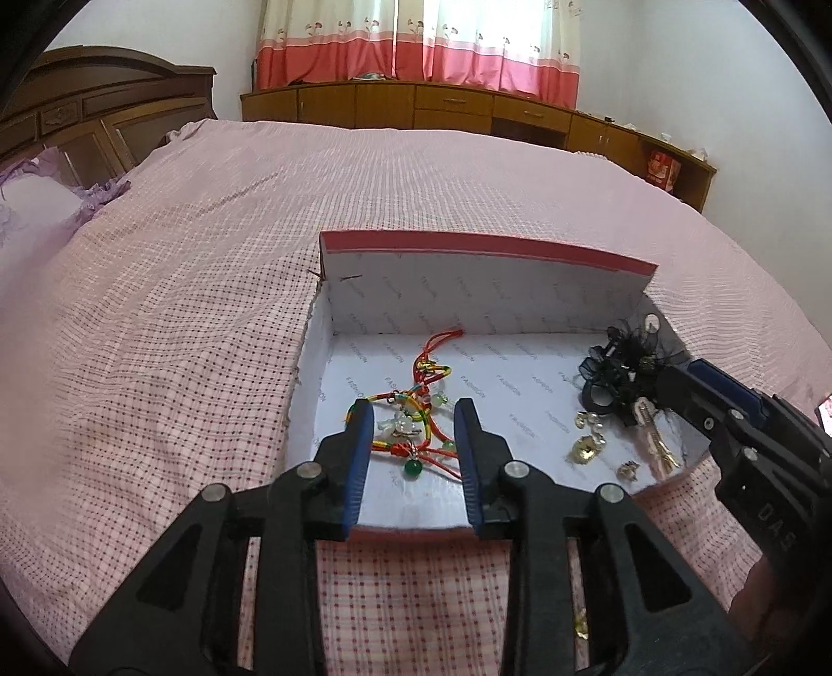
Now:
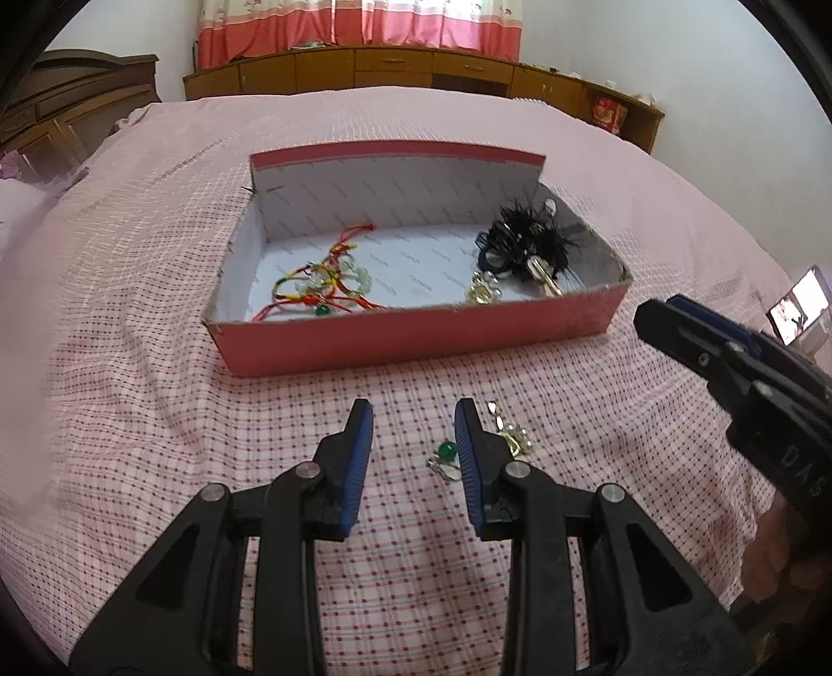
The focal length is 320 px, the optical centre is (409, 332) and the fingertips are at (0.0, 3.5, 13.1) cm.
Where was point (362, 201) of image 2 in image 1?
[453, 302]
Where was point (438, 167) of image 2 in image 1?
[544, 270]
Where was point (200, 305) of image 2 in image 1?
[253, 426]
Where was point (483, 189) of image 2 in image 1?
[588, 297]
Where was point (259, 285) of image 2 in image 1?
[326, 405]
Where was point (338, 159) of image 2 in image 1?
[432, 252]
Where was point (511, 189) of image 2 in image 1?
[617, 299]
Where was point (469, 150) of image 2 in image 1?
[581, 254]
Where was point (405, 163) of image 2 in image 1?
[508, 263]
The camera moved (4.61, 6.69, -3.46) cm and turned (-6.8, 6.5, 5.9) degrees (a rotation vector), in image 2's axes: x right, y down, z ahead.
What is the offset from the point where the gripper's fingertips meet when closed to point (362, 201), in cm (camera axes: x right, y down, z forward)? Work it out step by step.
Match in image 1: (453, 302)
Lens distortion: too large to triangulate
Estimated depth ≈ 27.2 cm
Right of the camera ≈ -4.3 cm
Down from the camera ≈ -11.9 cm
Offset = (right, down, depth) - fingertips = (-4.3, -11.9, 27.2) - (0.0, 3.5, 13.1) = (-4.3, -15.4, 14.1) cm
Between the fingers? no
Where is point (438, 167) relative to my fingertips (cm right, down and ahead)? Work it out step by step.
Match in image 1: (544, 270)
Lens distortion: too large to triangulate
Estimated depth ≈ 25.8 cm
Right of the camera ≈ 2.6 cm
Down from the camera ≈ -14.8 cm
Offset = (right, down, depth) - fingertips = (2.6, -14.8, 25.8) - (0.0, 3.5, 13.1) = (2.6, -18.3, 12.7) cm
Between the fingers? no
